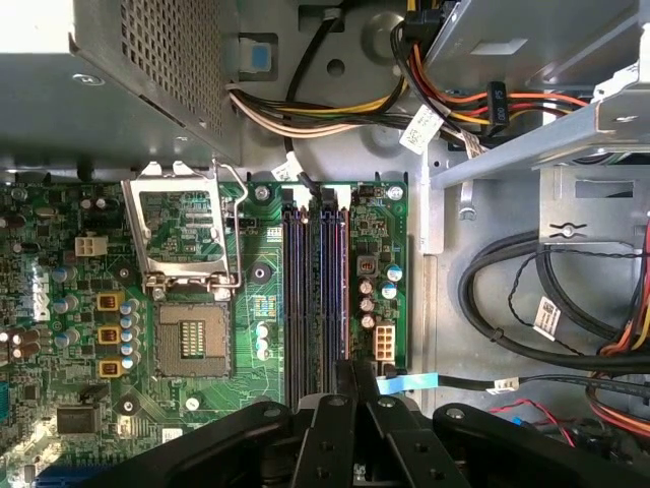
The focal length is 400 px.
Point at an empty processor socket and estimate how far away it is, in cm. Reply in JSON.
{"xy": [190, 340], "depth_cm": 22.0}
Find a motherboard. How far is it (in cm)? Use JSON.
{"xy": [91, 305], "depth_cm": 22.0}
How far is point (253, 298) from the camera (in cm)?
22.1
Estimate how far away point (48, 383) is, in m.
0.222
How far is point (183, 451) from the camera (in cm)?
8.7
